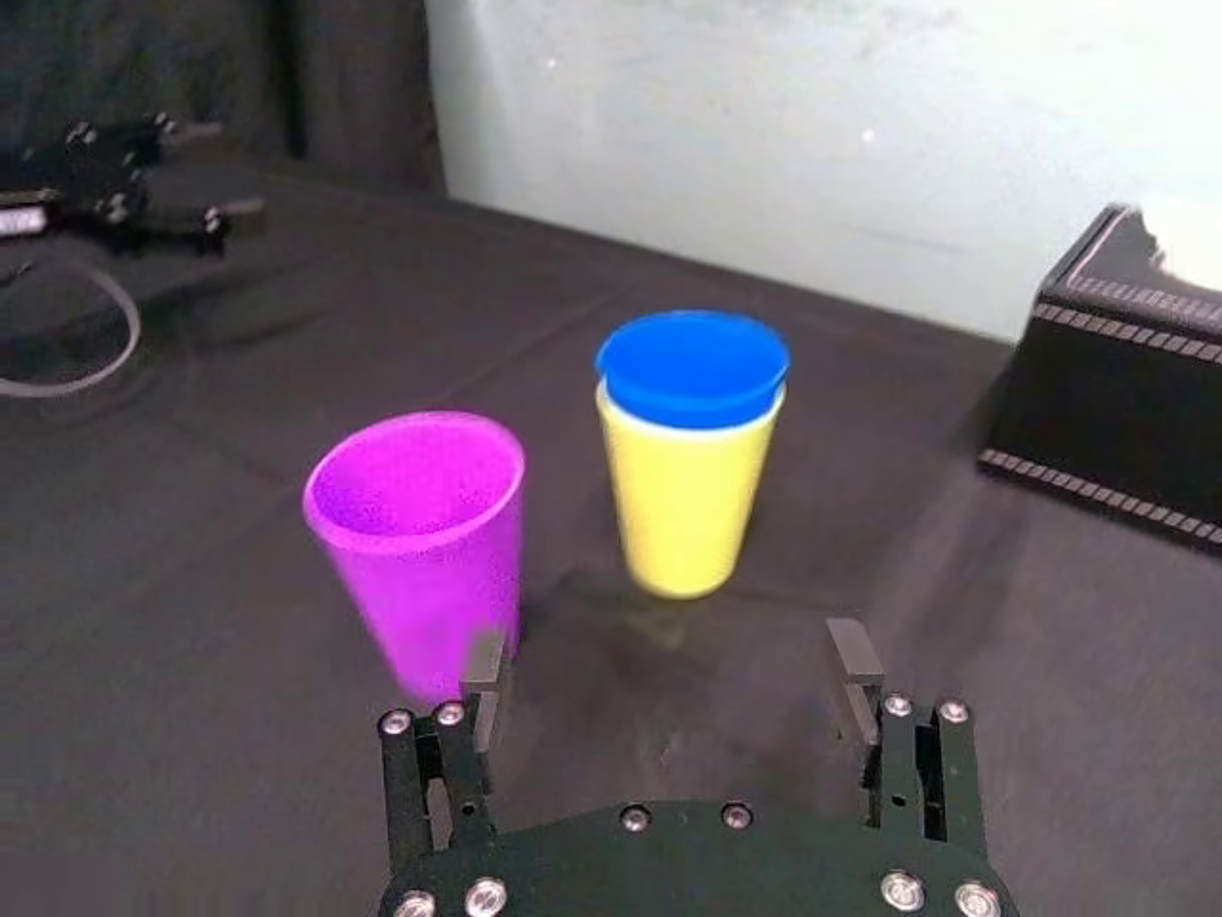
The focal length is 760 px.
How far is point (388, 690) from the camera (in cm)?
26.1
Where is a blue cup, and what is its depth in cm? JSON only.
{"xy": [692, 369], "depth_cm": 28.5}
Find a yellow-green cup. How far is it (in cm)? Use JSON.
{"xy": [686, 505], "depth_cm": 25.6}
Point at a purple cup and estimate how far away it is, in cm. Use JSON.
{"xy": [422, 545], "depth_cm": 20.3}
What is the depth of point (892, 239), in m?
0.73
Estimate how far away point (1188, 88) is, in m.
0.54
